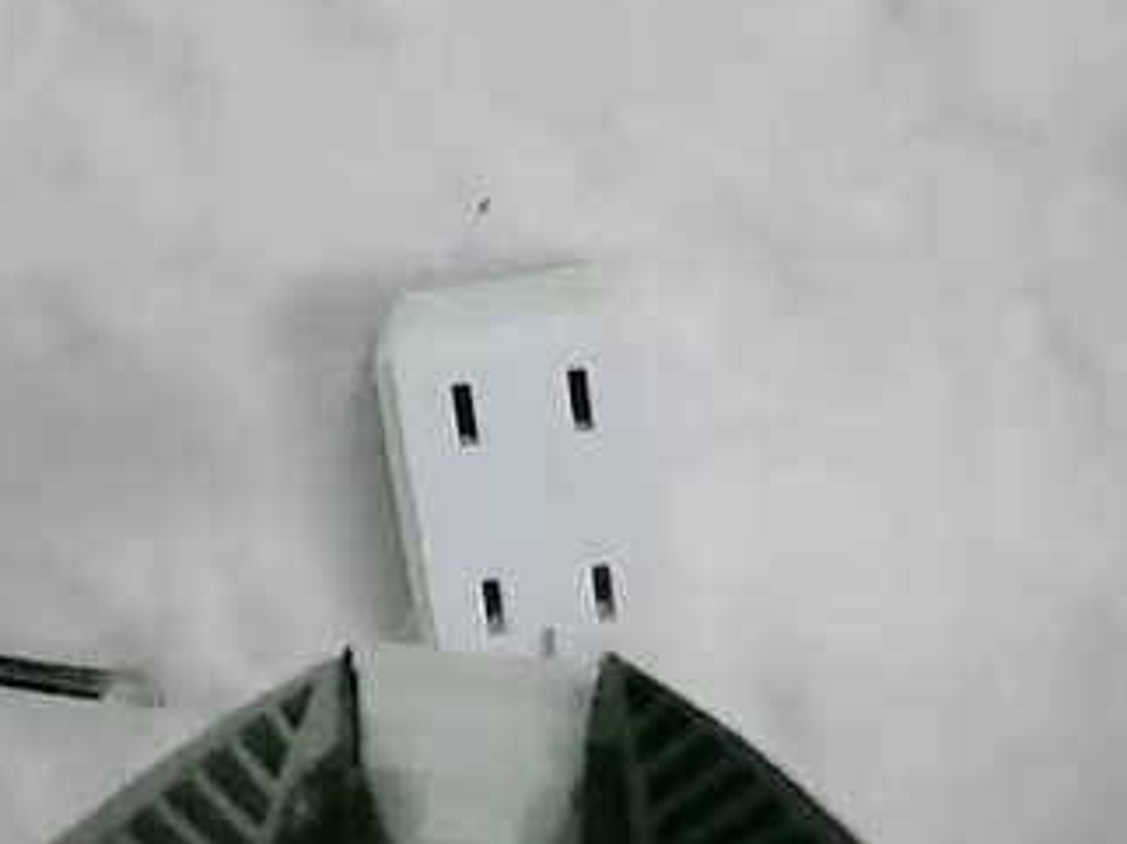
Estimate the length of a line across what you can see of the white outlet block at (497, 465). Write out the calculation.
Physical size ≈ 2.8 cm
Endpoints: (394, 483), (639, 442)
Size in pixels = √((639 - 394)² + (483 - 442)²) = 248 px
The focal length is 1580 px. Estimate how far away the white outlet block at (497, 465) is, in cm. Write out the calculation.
Depth = focal length · physical size / size in pixels = 1580 · 2.8 / 248 = 17.8 cm
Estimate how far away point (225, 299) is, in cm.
18.5
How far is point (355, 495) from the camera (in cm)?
19.2
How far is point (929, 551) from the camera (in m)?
0.19
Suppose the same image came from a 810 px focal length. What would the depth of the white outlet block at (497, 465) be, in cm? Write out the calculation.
Depth = focal length · physical size / size in pixels = 810 · 2.8 / 248 = 9.1 cm
